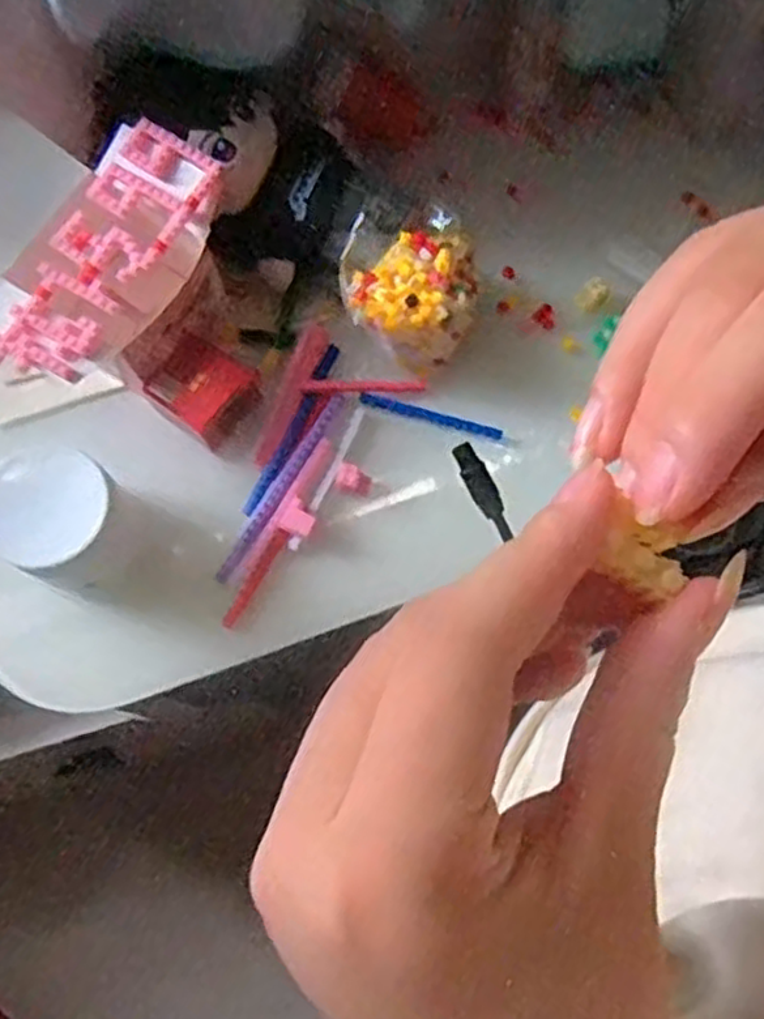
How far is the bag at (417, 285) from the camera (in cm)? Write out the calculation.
Edges: (419, 226), (419, 372)
True size ≈ 9.9 cm
Size in the image = 372 - 226 = 146 px
Focal length ≈ 850 px
Depth = focal length · true size / size in the image = 850 · 9.9 / 146 = 57.6 cm
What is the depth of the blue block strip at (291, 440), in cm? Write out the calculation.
Edges: (337, 347), (250, 517)
True size ≈ 13.1 cm
Size in the image = √((337 - 250)² + (517 - 347)²) = 191 px
Depth = focal length · true size / size in the image = 850 · 13.1 / 191 = 58.3 cm
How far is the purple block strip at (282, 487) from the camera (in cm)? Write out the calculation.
Edges: (339, 396), (217, 581)
True size ≈ 15.0 cm
Size in the image = √((339 - 217)² + (581 - 396)²) = 222 px
Depth = focal length · true size / size in the image = 850 · 15.0 / 222 = 57.4 cm
